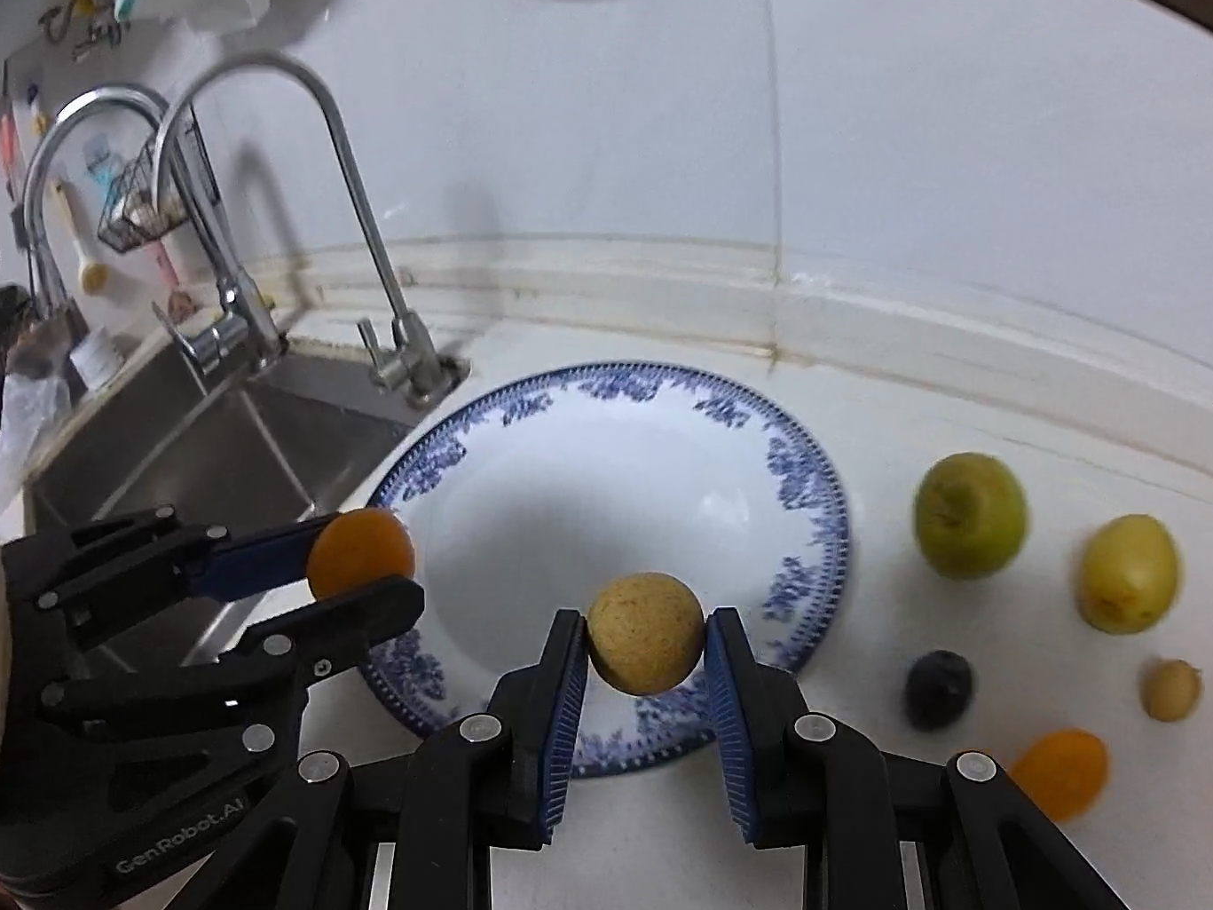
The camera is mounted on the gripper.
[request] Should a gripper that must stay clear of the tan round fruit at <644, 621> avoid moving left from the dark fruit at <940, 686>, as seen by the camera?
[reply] yes
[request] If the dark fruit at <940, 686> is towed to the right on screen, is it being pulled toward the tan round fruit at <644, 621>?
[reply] no
